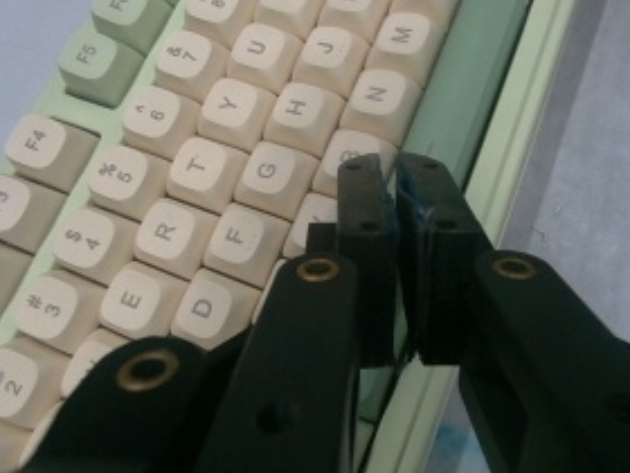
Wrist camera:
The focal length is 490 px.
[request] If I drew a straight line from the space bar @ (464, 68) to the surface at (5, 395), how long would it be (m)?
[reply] ~0.137 metres
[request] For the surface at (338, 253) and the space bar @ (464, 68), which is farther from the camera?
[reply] the space bar @ (464, 68)
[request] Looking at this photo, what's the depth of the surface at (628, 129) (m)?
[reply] ~0.132 metres
